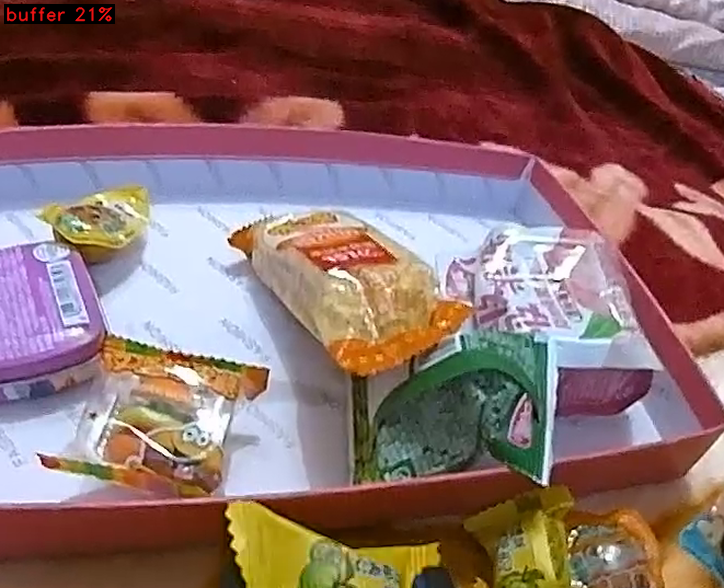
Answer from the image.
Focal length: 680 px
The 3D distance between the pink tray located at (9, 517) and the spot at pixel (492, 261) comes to 0.182 m.
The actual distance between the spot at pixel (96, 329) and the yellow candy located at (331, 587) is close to 0.119 m.
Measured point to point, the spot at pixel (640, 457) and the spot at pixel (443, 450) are 0.067 m apart.
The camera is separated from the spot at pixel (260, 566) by 0.103 m.
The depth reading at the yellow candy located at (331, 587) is 0.104 m.
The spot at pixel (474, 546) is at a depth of 0.184 m.
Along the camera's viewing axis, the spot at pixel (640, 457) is 0.193 m out.
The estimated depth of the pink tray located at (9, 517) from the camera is 0.128 m.
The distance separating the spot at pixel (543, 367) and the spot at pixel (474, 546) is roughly 0.058 m.
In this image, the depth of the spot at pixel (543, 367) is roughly 0.198 m.
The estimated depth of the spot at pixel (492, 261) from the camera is 0.244 m.
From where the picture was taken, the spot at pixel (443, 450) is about 0.178 m away.
